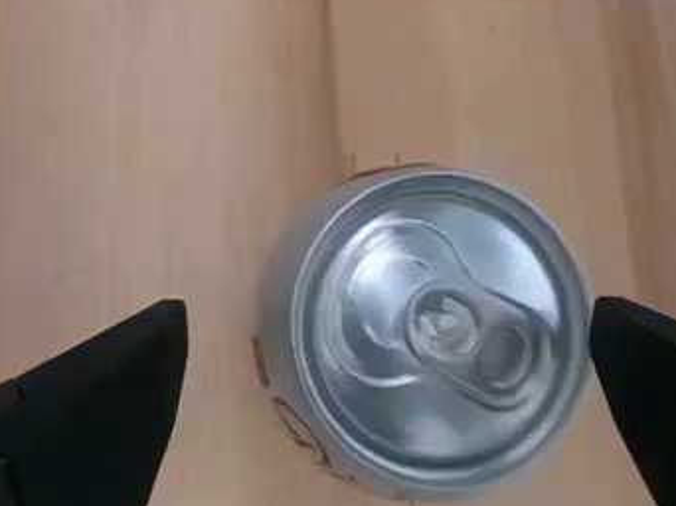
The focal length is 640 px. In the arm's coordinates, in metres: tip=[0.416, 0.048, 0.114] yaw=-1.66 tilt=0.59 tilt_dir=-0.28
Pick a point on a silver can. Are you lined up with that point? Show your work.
Silver can: at (423, 337)
Going straight down, the gripper lands at: (399, 320)
Error right in the picture ≈ 0.004 m
Error up in the picture ≈ -0.003 m
Picture right, in the arm's axes = (cos(yaw), sin(yaw)) = (cos(-1.66), sin(-1.66)) = (-0.089, -0.996)
Picture up, in the arm's axes = (-sin(yaw), cos(yaw)) = (0.996, -0.089)
Move = error right · picture right + error up · picture up = 0.004 · (-0.089, -0.996) + (-0.003) · (0.996, -0.089) = (-0.003, -0.004) m
Target = tip + move = (0.416, 0.048) + (-0.003, -0.004) = (0.413, 0.044) m
Length of the move = √((-0.003)² + (-0.004)²) = 0.005 m
Lined up (within 0.02 m)? 0.005 < 0.02, so yes
